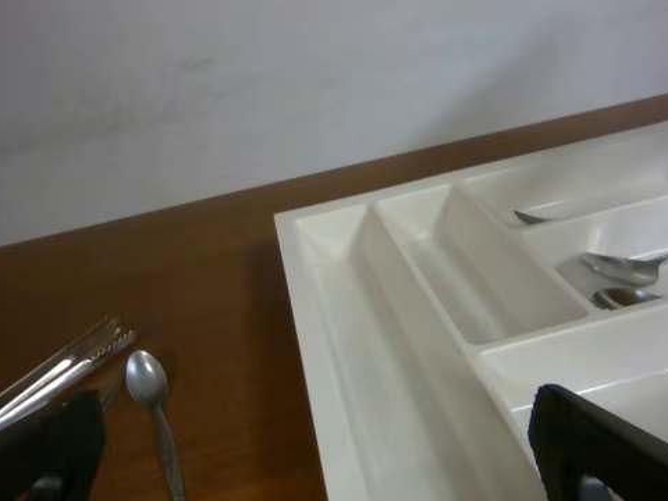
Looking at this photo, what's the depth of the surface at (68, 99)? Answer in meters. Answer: 0.53 m
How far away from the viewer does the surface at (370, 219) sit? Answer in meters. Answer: 0.42 m
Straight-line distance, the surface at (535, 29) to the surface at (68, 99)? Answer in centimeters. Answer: 59 cm
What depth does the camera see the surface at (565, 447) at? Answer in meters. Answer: 0.08 m
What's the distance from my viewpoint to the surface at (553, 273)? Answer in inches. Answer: 12 in
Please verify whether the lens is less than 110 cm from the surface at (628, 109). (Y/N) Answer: Y
